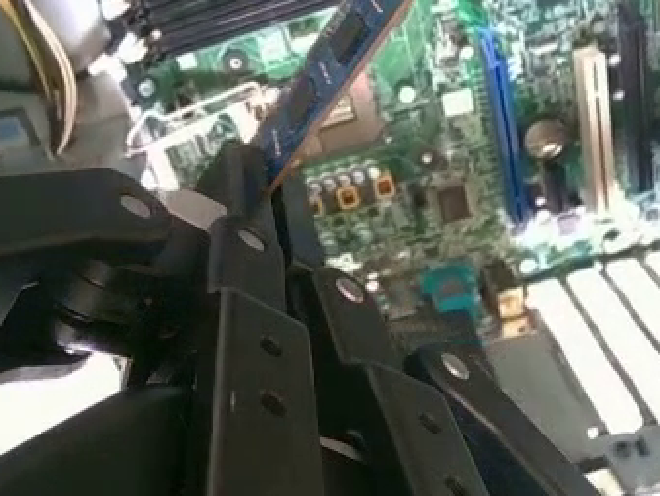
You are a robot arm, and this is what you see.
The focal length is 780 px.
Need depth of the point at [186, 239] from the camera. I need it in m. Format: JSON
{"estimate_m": 0.115}

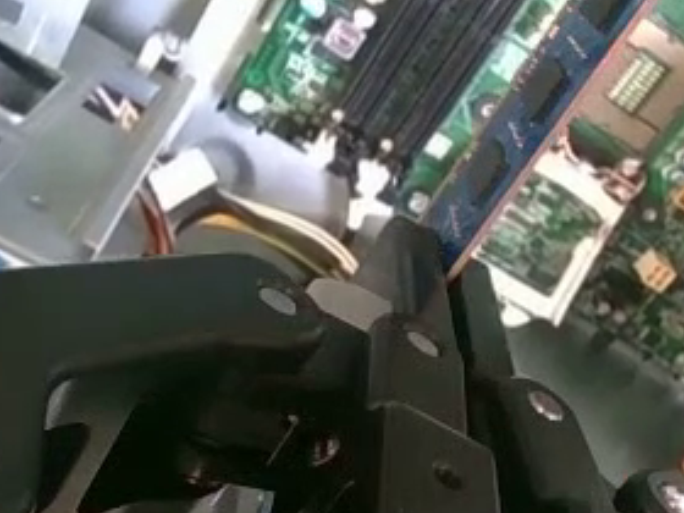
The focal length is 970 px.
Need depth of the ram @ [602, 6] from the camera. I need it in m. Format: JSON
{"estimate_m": 0.147}

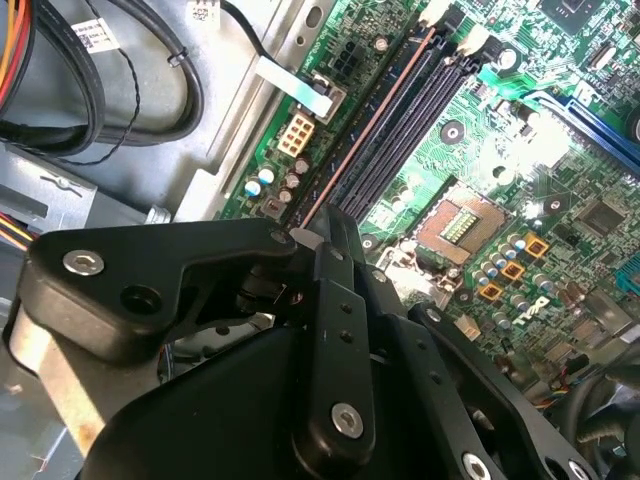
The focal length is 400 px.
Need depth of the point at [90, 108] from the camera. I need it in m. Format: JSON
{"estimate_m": 0.173}

